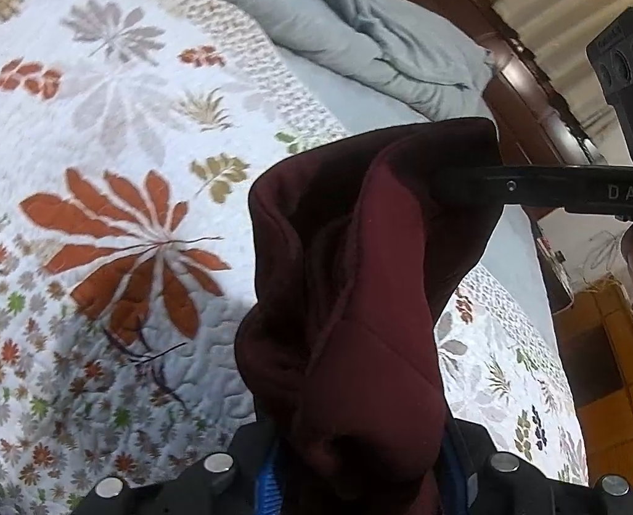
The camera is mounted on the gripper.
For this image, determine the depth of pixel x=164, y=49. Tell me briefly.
The depth is 447 mm.
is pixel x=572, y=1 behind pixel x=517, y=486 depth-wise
Yes.
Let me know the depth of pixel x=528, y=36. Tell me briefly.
It's roughly 1452 mm from the lens.
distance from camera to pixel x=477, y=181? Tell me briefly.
The depth is 138 mm.
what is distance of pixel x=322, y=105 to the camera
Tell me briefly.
Looks like 737 mm.
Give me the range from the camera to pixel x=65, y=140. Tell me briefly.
Estimated at 256 mm.
